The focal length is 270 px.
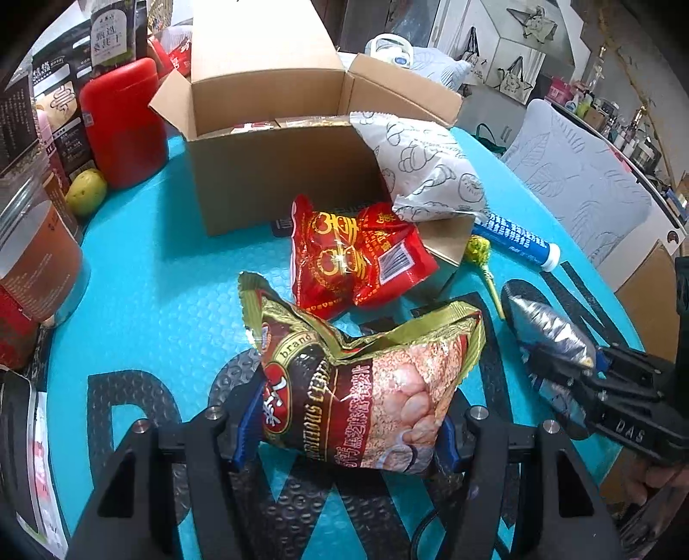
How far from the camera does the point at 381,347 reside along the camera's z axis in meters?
0.093

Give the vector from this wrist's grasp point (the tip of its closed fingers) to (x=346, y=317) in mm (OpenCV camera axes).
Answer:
(3, -18, 38)

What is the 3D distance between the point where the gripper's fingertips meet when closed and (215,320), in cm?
8.5

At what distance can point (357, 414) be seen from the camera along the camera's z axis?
70 millimetres

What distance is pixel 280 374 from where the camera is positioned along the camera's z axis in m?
0.079

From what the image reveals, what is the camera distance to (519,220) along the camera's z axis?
0.934 feet

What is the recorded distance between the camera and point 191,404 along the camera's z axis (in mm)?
120

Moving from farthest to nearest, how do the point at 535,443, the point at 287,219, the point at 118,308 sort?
the point at 287,219 > the point at 118,308 > the point at 535,443

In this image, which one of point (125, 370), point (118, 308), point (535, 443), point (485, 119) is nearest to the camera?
point (535, 443)

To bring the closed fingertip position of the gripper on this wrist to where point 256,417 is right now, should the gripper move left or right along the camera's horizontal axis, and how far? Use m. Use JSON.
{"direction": "left", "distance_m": 0.029}

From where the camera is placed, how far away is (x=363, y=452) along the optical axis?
2.84 inches

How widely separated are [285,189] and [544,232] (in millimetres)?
333

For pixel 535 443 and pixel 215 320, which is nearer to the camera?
pixel 535 443

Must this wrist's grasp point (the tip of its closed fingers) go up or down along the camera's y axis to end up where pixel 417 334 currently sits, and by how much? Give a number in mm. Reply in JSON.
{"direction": "up", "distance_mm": 20}

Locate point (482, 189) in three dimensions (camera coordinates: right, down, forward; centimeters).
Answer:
(9.5, -6.9, 15.3)

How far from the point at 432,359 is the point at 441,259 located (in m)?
0.091

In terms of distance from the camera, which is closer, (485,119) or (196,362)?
(196,362)

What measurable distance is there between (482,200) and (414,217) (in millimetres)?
57

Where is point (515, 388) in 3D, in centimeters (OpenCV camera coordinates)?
(12.5, 7.0, 15.2)

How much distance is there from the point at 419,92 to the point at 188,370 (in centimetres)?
33.3

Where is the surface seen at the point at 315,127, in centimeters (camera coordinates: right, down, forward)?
(-1.8, -10.8, 15.0)

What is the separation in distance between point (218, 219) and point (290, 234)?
0.193 ft

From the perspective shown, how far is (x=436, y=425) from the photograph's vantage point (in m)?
0.073

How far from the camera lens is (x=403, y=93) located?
0.787ft

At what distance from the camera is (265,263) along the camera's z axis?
0.605ft

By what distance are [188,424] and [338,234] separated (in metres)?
0.134
